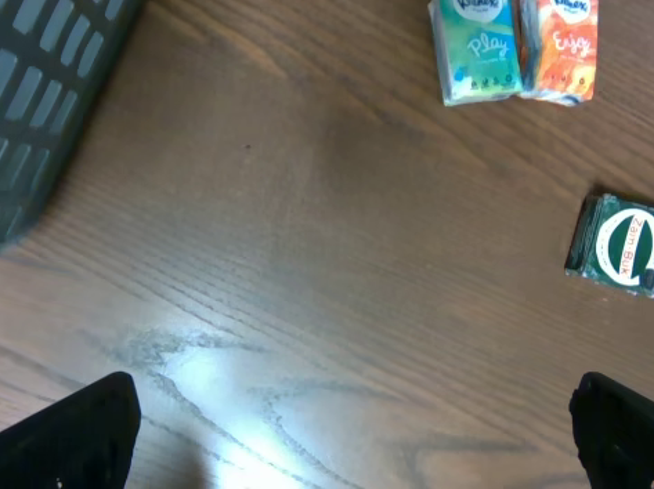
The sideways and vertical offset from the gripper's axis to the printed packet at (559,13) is 141 mm right and 79 mm up.
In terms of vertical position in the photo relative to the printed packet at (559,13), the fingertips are further down.
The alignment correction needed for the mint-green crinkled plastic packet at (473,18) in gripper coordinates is 82 mm right and 75 mm up.
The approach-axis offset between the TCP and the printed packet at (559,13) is 269 mm.
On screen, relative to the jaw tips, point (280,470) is lower.
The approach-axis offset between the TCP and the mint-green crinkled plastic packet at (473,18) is 264 mm.
